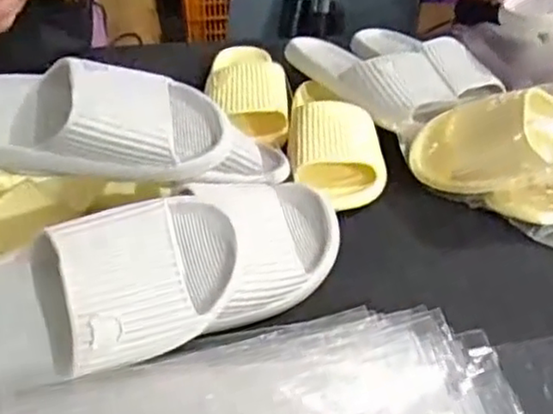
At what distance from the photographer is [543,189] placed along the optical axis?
0.658 meters

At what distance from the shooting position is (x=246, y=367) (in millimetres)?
473

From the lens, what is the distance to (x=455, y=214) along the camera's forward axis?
690 millimetres

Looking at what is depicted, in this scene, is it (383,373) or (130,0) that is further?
(130,0)

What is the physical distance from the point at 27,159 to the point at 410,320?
326 millimetres

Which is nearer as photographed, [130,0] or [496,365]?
[496,365]

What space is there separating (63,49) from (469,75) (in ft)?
1.805

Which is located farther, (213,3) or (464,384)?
(213,3)

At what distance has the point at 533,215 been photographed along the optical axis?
66.5cm

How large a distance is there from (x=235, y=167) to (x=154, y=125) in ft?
0.381

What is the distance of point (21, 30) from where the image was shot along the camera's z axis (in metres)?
0.916

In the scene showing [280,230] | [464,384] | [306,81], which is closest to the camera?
[464,384]

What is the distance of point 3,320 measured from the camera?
19.26 inches

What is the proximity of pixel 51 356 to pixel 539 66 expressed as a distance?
30.45 inches

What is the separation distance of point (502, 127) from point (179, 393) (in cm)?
38.4

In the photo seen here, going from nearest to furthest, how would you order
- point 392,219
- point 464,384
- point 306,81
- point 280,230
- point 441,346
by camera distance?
point 464,384
point 441,346
point 280,230
point 392,219
point 306,81

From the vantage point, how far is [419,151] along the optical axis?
2.325 ft

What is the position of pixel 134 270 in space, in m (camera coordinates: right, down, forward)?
(-0.095, 0.042, 0.461)

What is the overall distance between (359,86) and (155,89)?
0.947ft

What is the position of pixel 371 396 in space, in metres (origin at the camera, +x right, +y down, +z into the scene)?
(0.062, 0.124, 0.449)

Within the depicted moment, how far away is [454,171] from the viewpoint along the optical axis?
0.667 m

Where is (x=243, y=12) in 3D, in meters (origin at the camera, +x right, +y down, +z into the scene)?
(-0.079, -0.470, 1.649)

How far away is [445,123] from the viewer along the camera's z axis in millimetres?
702
